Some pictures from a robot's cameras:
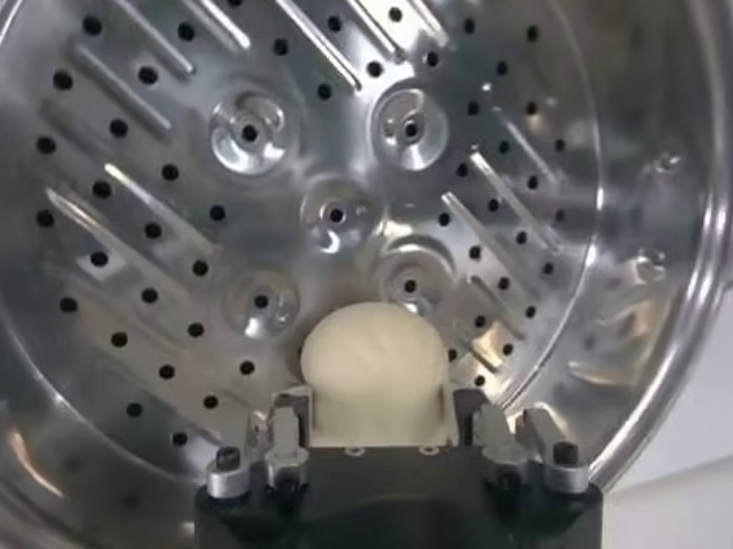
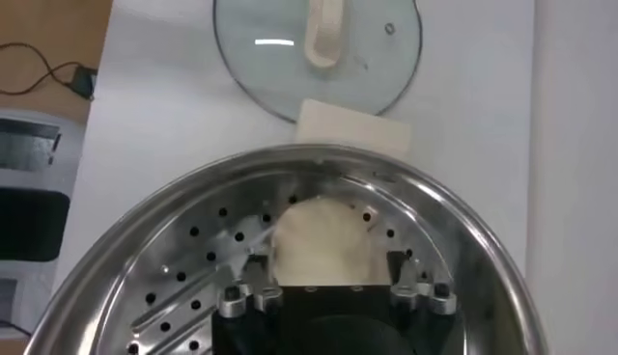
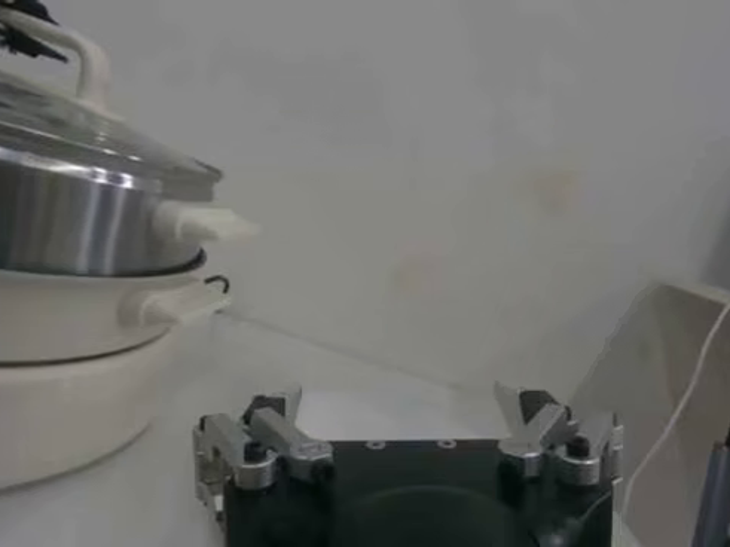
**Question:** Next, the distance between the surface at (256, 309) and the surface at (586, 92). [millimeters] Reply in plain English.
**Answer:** Measured in 3D, the distance from the surface at (256, 309) to the surface at (586, 92) is 554 mm.

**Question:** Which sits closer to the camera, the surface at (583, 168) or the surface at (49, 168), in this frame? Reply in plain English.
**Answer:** Checking the surface at (583, 168) against the surface at (49, 168), the one with less depth is the surface at (49, 168).

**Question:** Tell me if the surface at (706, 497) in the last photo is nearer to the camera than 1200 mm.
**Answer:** yes

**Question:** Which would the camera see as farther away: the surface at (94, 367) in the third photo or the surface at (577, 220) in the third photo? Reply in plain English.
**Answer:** Of the surface at (94, 367) in the third photo and the surface at (577, 220) in the third photo, the one with the larger depth is the surface at (577, 220) in the third photo.

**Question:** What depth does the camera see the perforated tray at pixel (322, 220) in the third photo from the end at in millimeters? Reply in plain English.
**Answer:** Measured from the camera, the perforated tray at pixel (322, 220) in the third photo from the end is 233 mm away.

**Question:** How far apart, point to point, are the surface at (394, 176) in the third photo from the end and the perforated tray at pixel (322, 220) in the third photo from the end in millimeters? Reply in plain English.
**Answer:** Measured in 3D, the distance from the surface at (394, 176) in the third photo from the end to the perforated tray at pixel (322, 220) in the third photo from the end is 39 mm.

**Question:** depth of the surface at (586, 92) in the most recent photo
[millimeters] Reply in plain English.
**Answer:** The z-distance from the camera to the surface at (586, 92) in the most recent photo is 674 mm.

